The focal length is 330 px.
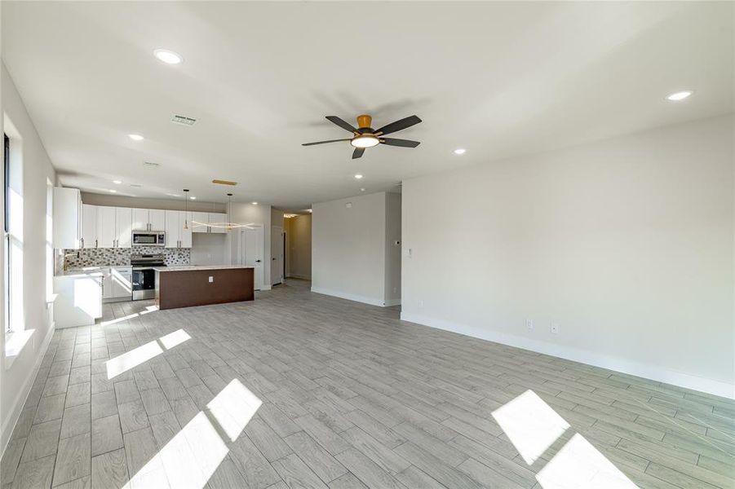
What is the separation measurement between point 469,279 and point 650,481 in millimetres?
3379

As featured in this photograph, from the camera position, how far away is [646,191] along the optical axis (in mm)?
3623

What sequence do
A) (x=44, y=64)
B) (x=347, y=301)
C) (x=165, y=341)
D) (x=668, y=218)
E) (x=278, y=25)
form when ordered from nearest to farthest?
(x=278, y=25), (x=44, y=64), (x=668, y=218), (x=165, y=341), (x=347, y=301)

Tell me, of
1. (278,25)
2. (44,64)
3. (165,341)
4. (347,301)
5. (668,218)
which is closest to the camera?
(278,25)

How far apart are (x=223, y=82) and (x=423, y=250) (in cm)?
425

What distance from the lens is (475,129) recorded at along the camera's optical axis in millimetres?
3604

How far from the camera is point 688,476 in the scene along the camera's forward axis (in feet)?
6.79

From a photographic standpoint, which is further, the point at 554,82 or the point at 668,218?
the point at 668,218

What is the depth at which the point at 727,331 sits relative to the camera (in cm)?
319

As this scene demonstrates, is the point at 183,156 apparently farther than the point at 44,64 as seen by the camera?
Yes

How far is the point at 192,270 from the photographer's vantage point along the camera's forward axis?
7.35 m

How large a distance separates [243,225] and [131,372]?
562cm

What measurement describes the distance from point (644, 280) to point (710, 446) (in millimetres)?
1742

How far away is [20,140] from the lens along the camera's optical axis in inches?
118

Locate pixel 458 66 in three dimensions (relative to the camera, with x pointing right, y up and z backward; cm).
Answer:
(66, 129, -237)

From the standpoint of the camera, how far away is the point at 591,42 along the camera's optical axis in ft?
6.88

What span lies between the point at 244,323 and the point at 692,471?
573cm

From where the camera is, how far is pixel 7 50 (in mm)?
2195

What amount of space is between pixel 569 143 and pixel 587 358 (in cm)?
266

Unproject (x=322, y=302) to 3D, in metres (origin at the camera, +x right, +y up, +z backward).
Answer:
(-1.11, -1.44, -8.05)

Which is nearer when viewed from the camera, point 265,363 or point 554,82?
point 554,82

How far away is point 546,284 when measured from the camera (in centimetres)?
442

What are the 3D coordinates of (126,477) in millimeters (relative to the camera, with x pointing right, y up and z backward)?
(-1457, -1410, -1979)
